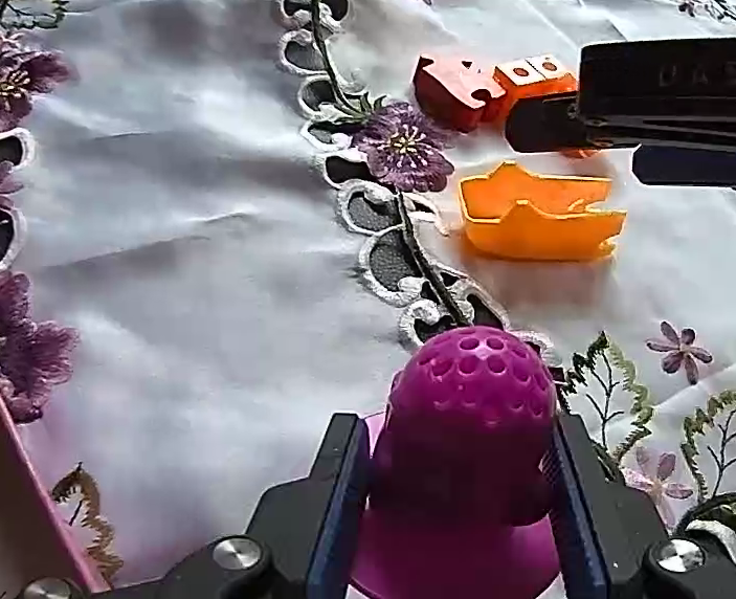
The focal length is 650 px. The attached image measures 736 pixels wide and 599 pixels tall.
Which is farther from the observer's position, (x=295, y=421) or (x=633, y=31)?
(x=633, y=31)

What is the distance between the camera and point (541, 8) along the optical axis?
1.284 feet

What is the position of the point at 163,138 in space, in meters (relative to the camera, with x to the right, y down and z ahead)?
(-0.085, -0.064, 0.251)

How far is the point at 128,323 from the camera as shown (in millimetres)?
201

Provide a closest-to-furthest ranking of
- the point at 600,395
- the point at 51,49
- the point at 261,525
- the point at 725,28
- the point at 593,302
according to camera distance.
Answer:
the point at 261,525 → the point at 600,395 → the point at 593,302 → the point at 51,49 → the point at 725,28

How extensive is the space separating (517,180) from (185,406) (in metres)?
0.151

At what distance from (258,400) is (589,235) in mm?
145

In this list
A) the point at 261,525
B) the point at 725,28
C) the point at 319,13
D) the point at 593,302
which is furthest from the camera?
the point at 725,28

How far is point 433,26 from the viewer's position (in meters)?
0.345

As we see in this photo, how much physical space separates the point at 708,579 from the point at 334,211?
20.2 centimetres

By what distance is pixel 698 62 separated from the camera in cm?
12.7

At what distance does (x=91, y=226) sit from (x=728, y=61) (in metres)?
0.208

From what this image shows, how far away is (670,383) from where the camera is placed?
0.740 ft

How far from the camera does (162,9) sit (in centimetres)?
29.0

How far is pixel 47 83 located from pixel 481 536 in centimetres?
26.2

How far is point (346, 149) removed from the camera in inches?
10.56

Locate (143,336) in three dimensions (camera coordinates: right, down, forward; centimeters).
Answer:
(-7.2, 1.2, 19.9)

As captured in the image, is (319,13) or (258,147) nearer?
(258,147)

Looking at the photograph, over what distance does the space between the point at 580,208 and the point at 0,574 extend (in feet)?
0.817

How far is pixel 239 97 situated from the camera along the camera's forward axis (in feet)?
0.905

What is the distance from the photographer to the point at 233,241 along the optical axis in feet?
0.754

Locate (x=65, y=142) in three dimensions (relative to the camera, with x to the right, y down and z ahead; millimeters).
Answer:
(-126, -62, 239)
